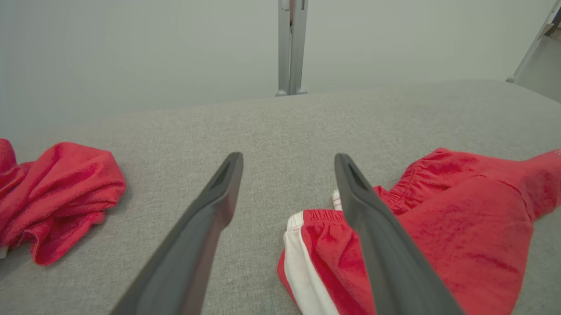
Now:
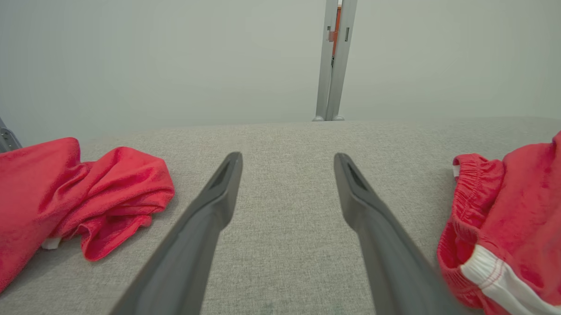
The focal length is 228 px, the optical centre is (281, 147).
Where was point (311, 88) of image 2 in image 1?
[271, 61]
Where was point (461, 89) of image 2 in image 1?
[415, 55]
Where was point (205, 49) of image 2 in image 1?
[151, 23]
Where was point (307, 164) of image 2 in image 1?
[265, 142]
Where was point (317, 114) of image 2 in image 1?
[280, 88]
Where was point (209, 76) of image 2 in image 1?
[159, 54]
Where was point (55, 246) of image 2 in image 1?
[3, 256]
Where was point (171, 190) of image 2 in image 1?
[121, 184]
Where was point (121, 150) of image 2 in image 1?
[61, 146]
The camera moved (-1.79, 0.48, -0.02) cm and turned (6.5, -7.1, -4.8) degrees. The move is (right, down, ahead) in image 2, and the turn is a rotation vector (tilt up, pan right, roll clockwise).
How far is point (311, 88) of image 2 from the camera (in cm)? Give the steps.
Match in image 1: (271, 61)
Lens distortion: small
Without the rotation = (271, 61) rotated by (-6.5, 7.1, 4.8) degrees = (305, 90)
Disparity in x = 305 - 311 = -6 px, too small to triangulate
Depth ≈ 67.6 cm
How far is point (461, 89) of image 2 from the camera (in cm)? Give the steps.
Match in image 1: (415, 55)
Lens distortion: small
Without the rotation = (415, 55) rotated by (-6.5, 7.1, 4.8) degrees = (457, 90)
Disparity in x = 457 - 461 = -4 px, too small to triangulate
Depth ≈ 71.7 cm
